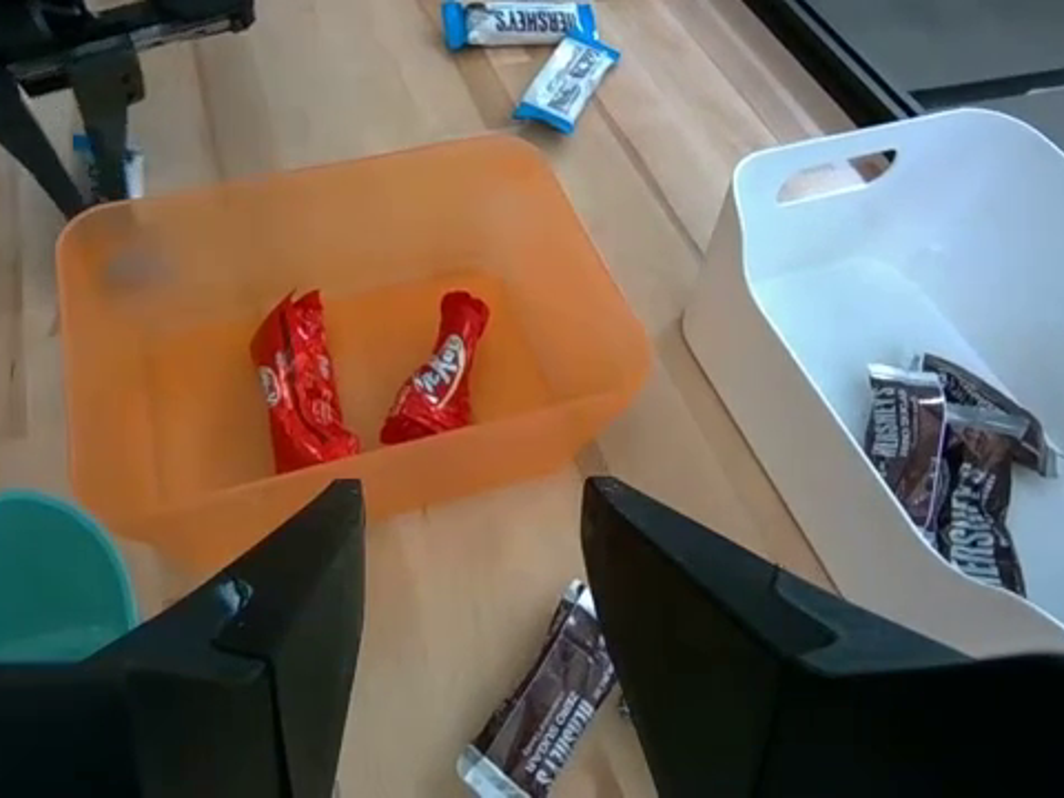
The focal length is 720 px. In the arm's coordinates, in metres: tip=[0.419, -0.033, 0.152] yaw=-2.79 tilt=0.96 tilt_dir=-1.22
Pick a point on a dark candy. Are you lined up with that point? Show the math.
Dark candy: at (541, 681)
Spot straight below the gripper: (456, 713)
Error right in the picture ≈ 0.027 m
Error up in the picture ≈ 0.008 m
Picture right, in the arm's axes = (cos(yaw), sin(yaw)) = (cos(-2.79), sin(-2.79)) = (-0.939, -0.344)
Picture up, in the arm's axes = (-sin(yaw), cos(yaw)) = (0.344, -0.939)
Move = error right × picture right + error up × picture up = 0.027 × (-0.939, -0.344) + 0.008 × (0.344, -0.939) = (-0.023, -0.017) m
Target = tip + move = (0.419, -0.033) + (-0.023, -0.017) = (0.396, -0.050) m
Distance to move = √((-0.023)² + (-0.017)²) = 0.029 m
Lined up (within 0.02 m)? 0.029 ≥ 0.02, so no
